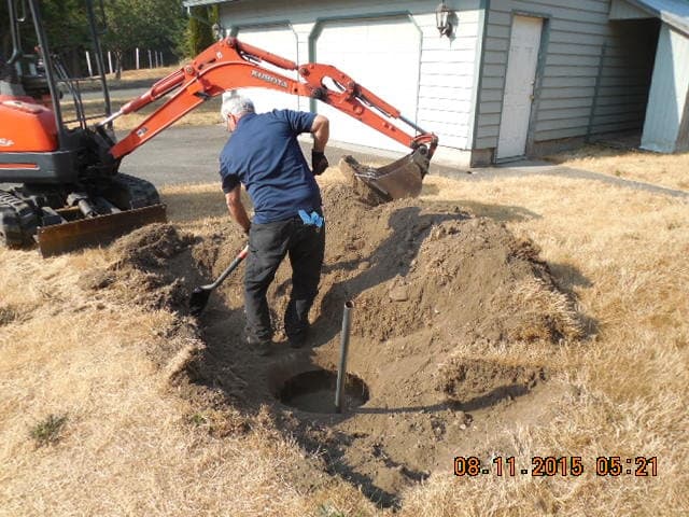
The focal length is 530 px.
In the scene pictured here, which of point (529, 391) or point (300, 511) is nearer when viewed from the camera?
point (300, 511)

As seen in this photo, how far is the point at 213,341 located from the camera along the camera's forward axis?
4.36 metres

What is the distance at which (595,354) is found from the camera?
355 cm

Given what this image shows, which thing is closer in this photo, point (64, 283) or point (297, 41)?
point (64, 283)

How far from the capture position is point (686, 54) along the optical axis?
35.0 feet

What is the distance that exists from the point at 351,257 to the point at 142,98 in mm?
3007

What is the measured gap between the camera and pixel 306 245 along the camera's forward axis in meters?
4.09

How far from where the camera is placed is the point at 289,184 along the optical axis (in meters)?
3.91

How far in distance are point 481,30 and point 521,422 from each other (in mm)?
7668

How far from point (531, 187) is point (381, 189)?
3.40 m

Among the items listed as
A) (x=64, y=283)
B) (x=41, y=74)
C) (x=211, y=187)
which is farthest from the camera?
(x=211, y=187)

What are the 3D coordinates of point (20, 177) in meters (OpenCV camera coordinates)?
(-3.50, -0.88, 5.71)

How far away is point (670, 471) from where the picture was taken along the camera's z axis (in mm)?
2584

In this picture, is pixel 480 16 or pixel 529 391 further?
pixel 480 16

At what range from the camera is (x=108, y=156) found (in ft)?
20.2

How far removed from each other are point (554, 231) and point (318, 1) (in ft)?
26.9

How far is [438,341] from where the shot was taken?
3.97 m

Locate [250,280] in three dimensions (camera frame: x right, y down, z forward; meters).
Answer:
(-0.72, 0.17, 4.04)

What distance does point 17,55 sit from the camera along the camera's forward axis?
19.3 ft

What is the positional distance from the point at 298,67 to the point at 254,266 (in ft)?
8.13

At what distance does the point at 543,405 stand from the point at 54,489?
2.67 meters

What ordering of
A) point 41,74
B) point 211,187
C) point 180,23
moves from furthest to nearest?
point 180,23
point 211,187
point 41,74

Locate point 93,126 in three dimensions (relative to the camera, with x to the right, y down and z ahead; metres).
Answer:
(-2.99, -1.57, 6.27)
